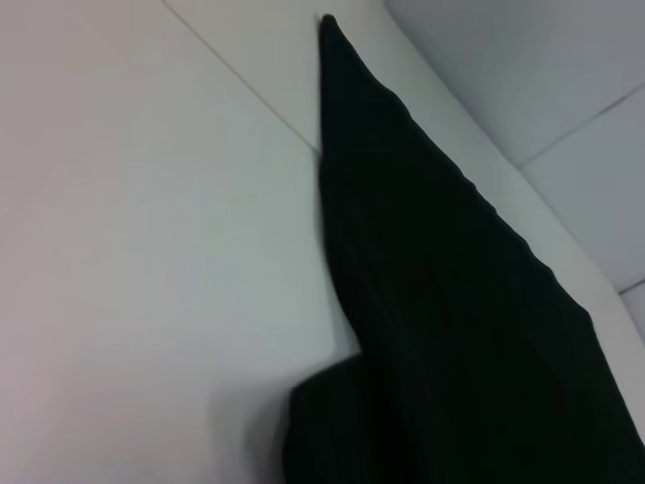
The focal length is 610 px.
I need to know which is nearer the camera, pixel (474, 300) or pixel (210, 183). pixel (210, 183)
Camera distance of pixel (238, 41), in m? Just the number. 0.400
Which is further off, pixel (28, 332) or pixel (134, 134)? pixel (134, 134)
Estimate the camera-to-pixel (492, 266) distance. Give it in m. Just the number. 0.572
